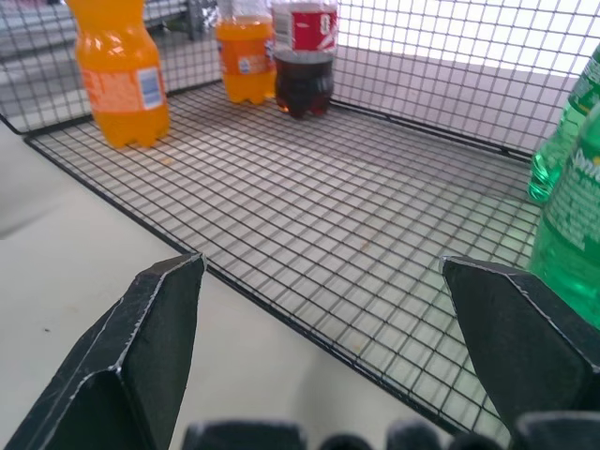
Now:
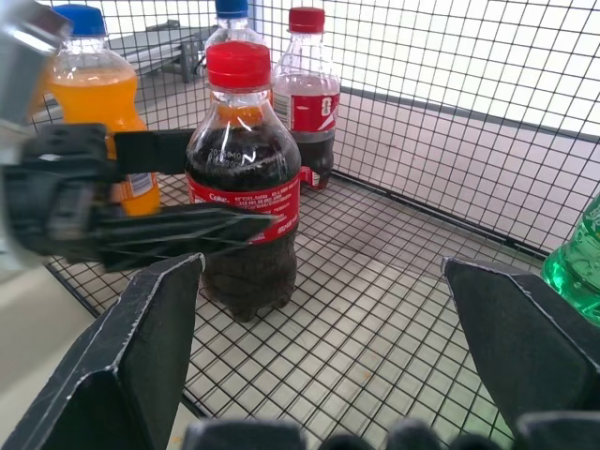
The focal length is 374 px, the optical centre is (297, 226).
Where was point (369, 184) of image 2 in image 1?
[369, 110]
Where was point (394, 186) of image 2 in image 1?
[393, 109]
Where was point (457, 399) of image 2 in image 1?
hidden
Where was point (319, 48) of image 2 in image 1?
out of view
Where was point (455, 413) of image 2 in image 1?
hidden
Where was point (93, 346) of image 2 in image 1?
on the gripper
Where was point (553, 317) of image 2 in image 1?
on the gripper
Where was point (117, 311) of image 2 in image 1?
on the gripper
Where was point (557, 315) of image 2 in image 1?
on the gripper
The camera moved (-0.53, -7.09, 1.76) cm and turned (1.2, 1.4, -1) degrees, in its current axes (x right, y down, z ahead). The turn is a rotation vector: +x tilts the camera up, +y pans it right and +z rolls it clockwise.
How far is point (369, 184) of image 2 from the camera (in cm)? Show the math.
Match in image 1: (369, 110)
Lens distortion: small
Corrected for the turn = (369, 110) rotated by (-1.2, -1.4, 1) degrees = (361, 120)
Shift in y = 120 - 184 = -64 px
Pixels from centre = 120 - 226 = -106 px
Depth = (focal length · move down - pixels from centre · move ahead) / shift = (374 · (-7.09) - (-106) · 1.76) / (-64) = (-2651.66 - (-186.56)) / (-64) = -2465.1 / (-64) = 38.5 cm
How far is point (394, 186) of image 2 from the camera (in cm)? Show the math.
Match in image 1: (393, 109)
Lens distortion: small
Corrected for the turn = (393, 109) rotated by (-1.2, -1.4, 1) degrees = (385, 120)
Shift in y = 120 - 186 = -66 px
Pixels from centre = 120 - 226 = -106 px
Depth = (focal length · move down - pixels from centre · move ahead) / shift = (374 · (-7.09) - (-106) · 1.76) / (-66) = (-2651.66 - (-186.56)) / (-66) = -2465.1 / (-66) = 37.4 cm
